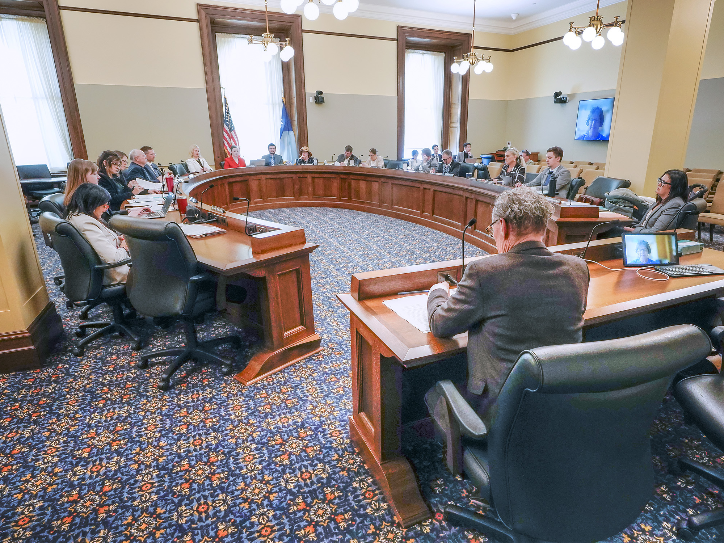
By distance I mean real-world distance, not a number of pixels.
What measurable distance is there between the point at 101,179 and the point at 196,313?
8.36 ft

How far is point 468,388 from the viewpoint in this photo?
4.33 ft

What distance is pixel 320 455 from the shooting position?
5.99 feet

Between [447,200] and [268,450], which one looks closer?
[268,450]

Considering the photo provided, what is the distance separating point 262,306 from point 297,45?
7607mm

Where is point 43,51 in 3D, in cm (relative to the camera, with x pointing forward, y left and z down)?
(697, 551, -381)

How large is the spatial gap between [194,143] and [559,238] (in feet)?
23.4

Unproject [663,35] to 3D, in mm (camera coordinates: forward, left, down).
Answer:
(4471, -3270, -2557)

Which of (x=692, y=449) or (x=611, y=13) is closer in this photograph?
(x=692, y=449)

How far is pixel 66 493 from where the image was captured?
1.62m

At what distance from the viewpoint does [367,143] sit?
31.4 ft

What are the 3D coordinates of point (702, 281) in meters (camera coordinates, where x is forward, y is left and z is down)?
(1.91, -1.58, 0.05)

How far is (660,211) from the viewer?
3.15m

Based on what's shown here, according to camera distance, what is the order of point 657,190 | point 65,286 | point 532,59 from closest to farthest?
1. point 65,286
2. point 657,190
3. point 532,59

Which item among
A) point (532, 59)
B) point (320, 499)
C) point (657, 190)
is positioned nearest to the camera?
point (320, 499)

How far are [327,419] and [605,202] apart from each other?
374cm

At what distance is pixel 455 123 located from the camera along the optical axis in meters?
10.6

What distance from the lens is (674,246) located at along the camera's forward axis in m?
2.16

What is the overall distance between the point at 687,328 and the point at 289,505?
1.43 meters

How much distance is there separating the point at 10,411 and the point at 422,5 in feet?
31.7

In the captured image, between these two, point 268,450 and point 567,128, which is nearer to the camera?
point 268,450

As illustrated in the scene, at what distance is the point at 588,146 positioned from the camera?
897cm

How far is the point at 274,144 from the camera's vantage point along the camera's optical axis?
332 inches
